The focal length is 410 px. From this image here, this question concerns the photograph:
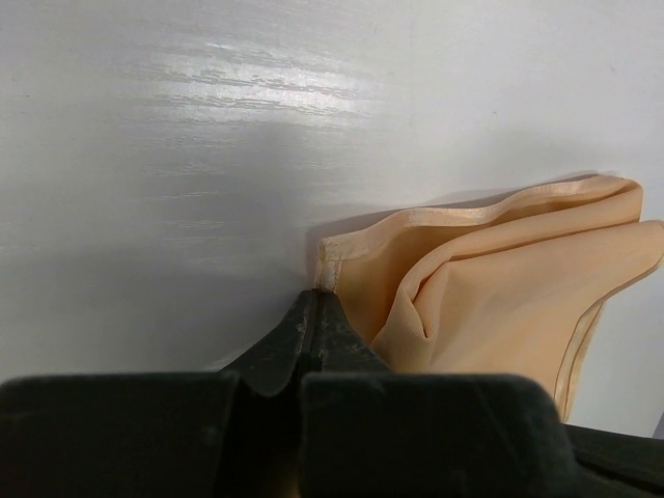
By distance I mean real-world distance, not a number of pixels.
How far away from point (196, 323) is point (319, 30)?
97mm

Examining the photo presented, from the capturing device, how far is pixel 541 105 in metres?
0.19

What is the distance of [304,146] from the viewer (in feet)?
0.42

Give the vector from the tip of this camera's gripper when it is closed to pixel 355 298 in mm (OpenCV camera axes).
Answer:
(14, 0, 6)

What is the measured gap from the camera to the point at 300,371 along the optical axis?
0.08 meters

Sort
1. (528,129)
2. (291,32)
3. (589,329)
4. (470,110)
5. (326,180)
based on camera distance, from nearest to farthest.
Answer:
(291,32)
(326,180)
(470,110)
(528,129)
(589,329)

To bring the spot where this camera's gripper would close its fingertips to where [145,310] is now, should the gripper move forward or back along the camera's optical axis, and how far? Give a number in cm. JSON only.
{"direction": "back", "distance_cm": 3.1}

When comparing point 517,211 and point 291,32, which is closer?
point 291,32

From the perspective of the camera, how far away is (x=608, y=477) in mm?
97

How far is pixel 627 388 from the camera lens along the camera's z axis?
0.44 m

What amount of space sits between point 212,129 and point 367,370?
7.8 cm

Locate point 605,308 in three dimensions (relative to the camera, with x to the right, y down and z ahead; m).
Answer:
(0.216, 0.043, 0.321)

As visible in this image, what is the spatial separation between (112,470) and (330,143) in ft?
0.39

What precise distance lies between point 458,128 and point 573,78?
8.1 cm

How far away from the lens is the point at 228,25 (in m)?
0.11

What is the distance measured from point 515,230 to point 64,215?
0.557ft

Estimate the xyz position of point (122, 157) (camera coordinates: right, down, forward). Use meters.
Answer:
(-0.054, -0.025, 0.103)

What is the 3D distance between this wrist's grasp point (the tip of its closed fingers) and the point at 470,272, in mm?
61

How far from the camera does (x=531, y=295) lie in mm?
197

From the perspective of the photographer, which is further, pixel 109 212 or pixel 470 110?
pixel 470 110

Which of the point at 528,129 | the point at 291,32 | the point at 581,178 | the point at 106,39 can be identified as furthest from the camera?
the point at 581,178

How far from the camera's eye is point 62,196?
9.8cm

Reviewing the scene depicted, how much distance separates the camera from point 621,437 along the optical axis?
106mm

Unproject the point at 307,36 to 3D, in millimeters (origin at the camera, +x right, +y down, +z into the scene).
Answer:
(-8, -64, 118)

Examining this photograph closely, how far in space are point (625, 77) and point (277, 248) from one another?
0.723 ft

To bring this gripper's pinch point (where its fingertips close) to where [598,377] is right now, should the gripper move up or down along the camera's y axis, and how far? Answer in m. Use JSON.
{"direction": "down", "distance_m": 0.096}

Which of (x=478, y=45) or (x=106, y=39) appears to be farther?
(x=478, y=45)
